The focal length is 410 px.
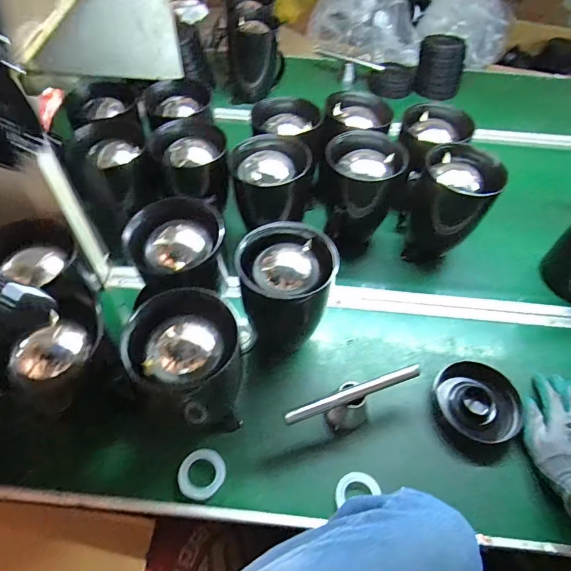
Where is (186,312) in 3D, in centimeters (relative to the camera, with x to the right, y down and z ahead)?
(-12.0, 3.2, 50.0)

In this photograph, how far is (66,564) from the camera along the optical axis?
0.52 meters

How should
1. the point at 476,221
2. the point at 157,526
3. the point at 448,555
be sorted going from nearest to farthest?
the point at 448,555 < the point at 157,526 < the point at 476,221

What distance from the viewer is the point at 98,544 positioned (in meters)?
0.53

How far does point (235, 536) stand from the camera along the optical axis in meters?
0.58

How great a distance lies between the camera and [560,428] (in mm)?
555

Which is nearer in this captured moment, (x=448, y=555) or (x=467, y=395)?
(x=448, y=555)

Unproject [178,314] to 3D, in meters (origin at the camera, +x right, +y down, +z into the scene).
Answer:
(-0.130, 0.035, 0.499)

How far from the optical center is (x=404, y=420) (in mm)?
600

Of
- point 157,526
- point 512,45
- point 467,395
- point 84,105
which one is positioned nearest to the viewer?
point 157,526

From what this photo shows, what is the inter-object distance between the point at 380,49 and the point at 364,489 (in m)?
1.80

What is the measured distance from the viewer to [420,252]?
807mm

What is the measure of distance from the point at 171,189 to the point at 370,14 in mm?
1584

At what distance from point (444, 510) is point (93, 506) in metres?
0.42

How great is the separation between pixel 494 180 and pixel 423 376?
335 mm

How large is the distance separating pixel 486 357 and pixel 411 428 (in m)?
0.19

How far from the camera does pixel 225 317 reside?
0.49 metres

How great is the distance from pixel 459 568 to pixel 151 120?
828 mm

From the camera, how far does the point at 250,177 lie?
659 mm

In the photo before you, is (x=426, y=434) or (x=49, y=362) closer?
(x=49, y=362)

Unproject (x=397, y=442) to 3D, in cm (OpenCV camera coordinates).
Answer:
(16.0, 22.5, 58.9)

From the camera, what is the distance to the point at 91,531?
538mm

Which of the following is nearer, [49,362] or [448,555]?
[448,555]
